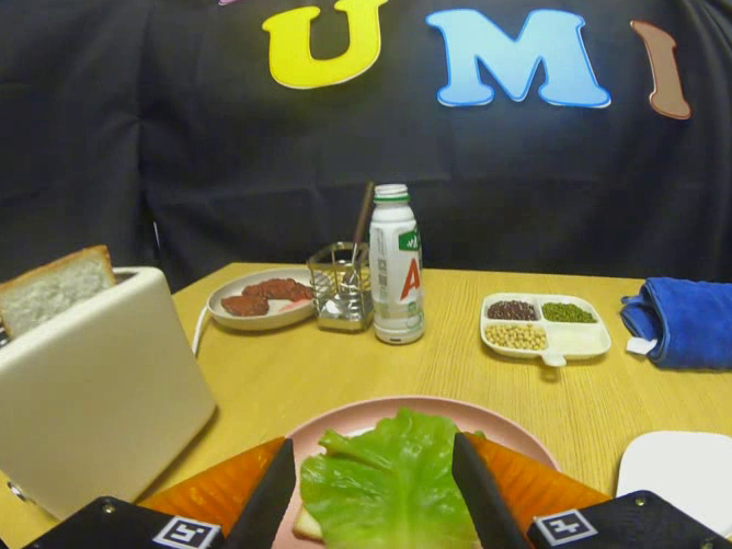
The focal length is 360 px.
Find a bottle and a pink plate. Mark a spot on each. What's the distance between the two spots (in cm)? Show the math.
Bottle: pixel (397, 264), depth ≈ 37.8 cm
Pink plate: pixel (364, 415), depth ≈ 27.8 cm
Gap in the image plane ≈ 15.4 cm
Depth gap = 37.8 - 27.8 = 10.0 cm
Distance = sqrt(gap in the image plane^2 + depth gap^2) = sqrt(15.4^2 + 10.0^2) = 18.4 cm
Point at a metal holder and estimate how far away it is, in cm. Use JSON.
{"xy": [340, 286], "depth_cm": 45.2}
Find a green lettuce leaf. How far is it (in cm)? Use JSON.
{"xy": [386, 511], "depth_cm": 17.3}
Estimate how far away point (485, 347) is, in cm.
39.3
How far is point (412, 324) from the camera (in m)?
0.411
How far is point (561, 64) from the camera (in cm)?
49.5
